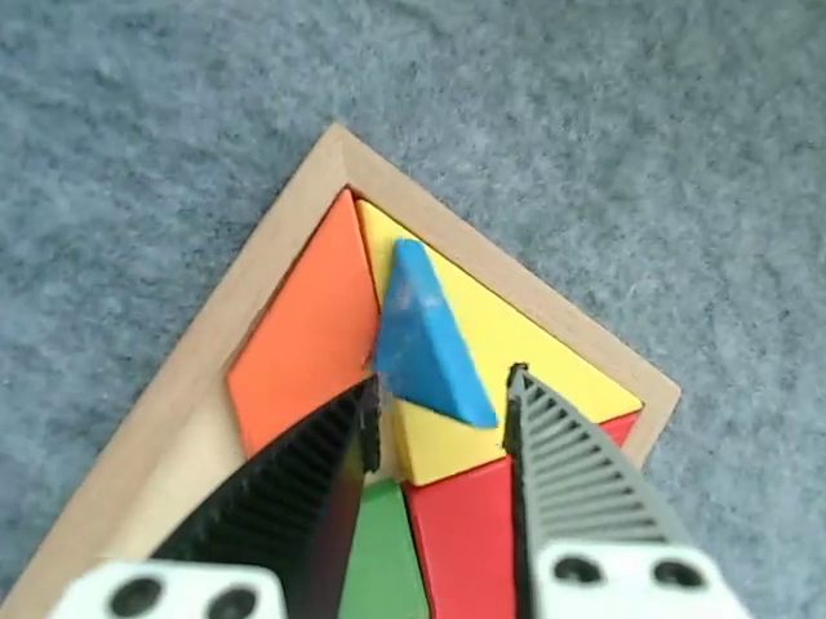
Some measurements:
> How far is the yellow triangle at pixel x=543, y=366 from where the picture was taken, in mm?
146 mm.
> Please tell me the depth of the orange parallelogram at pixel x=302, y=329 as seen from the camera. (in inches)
5.0 in.
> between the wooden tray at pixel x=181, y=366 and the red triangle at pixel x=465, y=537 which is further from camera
The red triangle.
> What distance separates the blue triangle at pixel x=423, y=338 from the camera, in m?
0.116 m.
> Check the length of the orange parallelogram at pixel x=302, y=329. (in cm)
5.0 cm.
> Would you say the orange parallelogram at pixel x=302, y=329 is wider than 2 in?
No.
